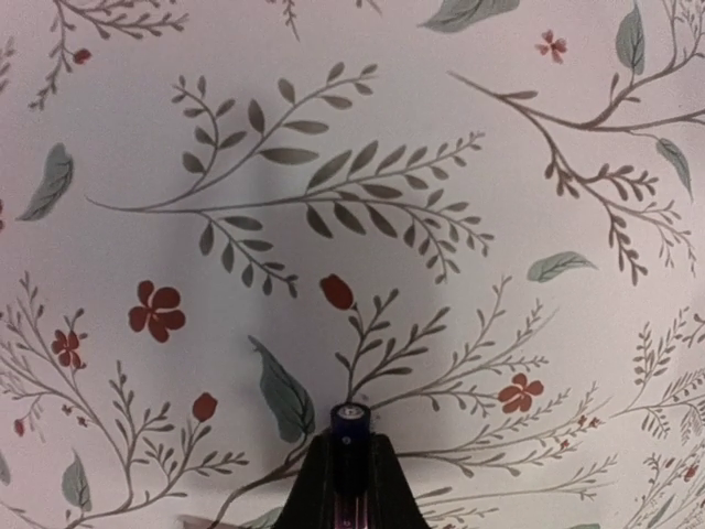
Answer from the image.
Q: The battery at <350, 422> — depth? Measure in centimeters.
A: Around 8.6 cm.
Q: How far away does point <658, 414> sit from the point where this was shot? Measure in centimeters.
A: The depth is 10.5 cm.
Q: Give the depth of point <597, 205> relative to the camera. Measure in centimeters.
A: It's about 9.3 cm away.
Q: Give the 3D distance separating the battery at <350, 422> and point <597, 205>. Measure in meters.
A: About 0.091 m.
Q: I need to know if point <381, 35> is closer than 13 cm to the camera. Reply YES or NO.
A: YES
